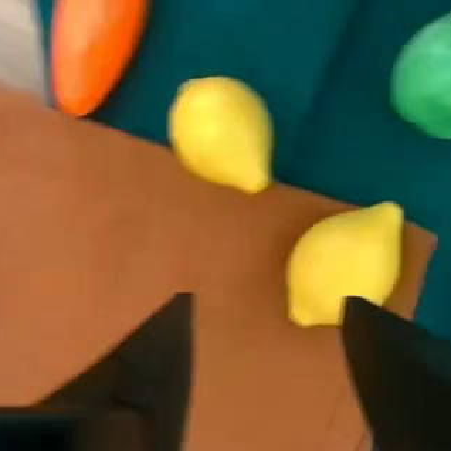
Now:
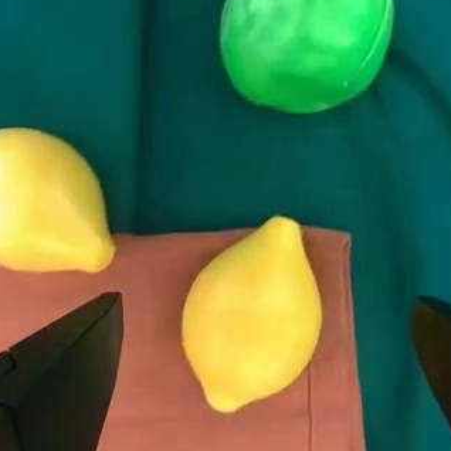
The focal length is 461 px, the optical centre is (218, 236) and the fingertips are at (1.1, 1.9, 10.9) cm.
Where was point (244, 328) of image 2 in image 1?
[338, 268]
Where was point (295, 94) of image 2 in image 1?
[435, 119]
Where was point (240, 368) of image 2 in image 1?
[324, 295]
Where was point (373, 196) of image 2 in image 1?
out of view
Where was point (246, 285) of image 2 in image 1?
[347, 242]
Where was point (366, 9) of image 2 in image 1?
out of view
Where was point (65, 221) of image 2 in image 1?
[243, 152]
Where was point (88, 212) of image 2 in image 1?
[261, 151]
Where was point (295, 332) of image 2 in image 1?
[371, 289]
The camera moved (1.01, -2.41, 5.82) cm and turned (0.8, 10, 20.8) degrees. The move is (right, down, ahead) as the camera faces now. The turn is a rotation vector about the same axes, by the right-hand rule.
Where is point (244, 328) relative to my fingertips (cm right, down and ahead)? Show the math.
Same point in image 1: (338, 268)
Lens distortion: small
With the camera's turn undone = (338, 268) rotated by (-0.8, -10, -20.8) degrees = (261, 244)
Disparity in y = 244 - 328 = -84 px
Pixels from centre = 244 - 236 = 8 px
Depth = (focal length · move down - pixels from centre · move ahead) / disparity = (461 · (-2.41) - 8 · 5.82) / (-84) = (-1111.01 - 46.56) / (-84) = -1157.57 / (-84) = 13.8 cm
Right of the camera = (x - centre x) · depth / focal length = (244 - 218) · 13.8 / 461 = 0.8 cm
Down from the camera = (y - centre y) · depth / focal length = (328 - 236) · 13.8 / 461 = 2.8 cm
From the fingertips = (right, down, depth) - fingertips = (0.8, 2.8, 13.8) - (1.1, 1.9, 10.9) = (-0.3, 0.9, 2.9) cm
Is that point where the fingertips would close? no
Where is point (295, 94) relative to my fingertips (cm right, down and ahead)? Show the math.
Same point in image 1: (435, 119)
Lens distortion: small
With the camera's turn undone = (435, 119) rotated by (-0.8, -10, -20.8) degrees = (294, 80)
Disparity in y = 80 - 94 = -14 px
Pixels from centre = 80 - 236 = -156 px
Depth = (focal length · move down - pixels from centre · move ahead) / disparity = (461 · (-2.41) - (-156) · 5.82) / (-14) = (-1111.01 - (-907.92)) / (-14) = -203.09 / (-14) = 14.5 cm
Right of the camera = (x - centre x) · depth / focal length = (295 - 218) · 14.5 / 461 = 2.4 cm
Down from the camera = (y - centre y) · depth / focal length = (94 - 236) · 14.5 / 461 = -4.5 cm
From the fingertips = (right, down, depth) - fingertips = (2.4, -4.5, 14.5) - (1.1, 1.9, 10.9) = (1.3, -6.4, 3.6) cm
Is that point where the fingertips would close? no
